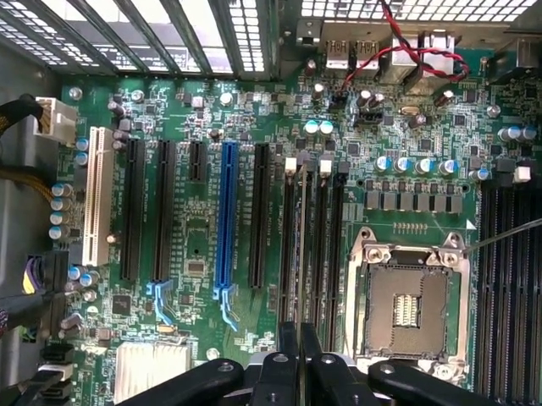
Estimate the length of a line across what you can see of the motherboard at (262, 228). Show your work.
Actual size ≈ 27.2 cm
Edges: (52, 237), (480, 219)
Size in the image = √((480 − 52)² + (237 − 219)²) = 428 px
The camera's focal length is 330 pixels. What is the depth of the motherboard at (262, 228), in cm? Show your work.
Distance from the camera = focal length × actual size / size in the image = 330 × 27.2 / 428 = 21.0 cm
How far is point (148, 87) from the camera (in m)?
0.22
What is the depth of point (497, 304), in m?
0.21
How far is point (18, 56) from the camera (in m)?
0.19
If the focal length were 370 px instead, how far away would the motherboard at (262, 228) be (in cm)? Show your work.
Distance from the camera = focal length × actual size / size in the image = 370 × 27.2 / 428 = 23.5 cm
